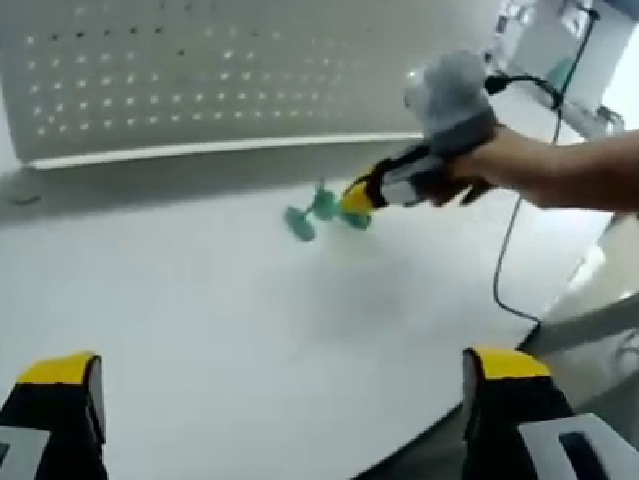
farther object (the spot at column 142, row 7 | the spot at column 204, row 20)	spot at column 204, row 20
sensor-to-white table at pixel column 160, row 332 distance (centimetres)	24
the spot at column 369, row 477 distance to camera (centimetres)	22
